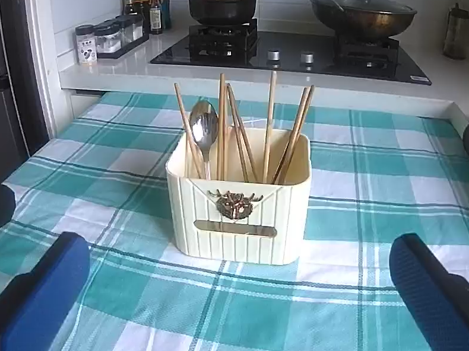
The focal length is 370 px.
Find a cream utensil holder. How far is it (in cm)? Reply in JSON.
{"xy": [235, 220], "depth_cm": 40.2}
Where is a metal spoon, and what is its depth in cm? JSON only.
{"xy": [202, 118], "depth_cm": 47.7}
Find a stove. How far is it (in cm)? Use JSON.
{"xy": [242, 46], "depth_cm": 106.2}
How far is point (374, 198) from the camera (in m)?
0.543
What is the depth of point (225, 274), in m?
0.418
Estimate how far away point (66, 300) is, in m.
0.096
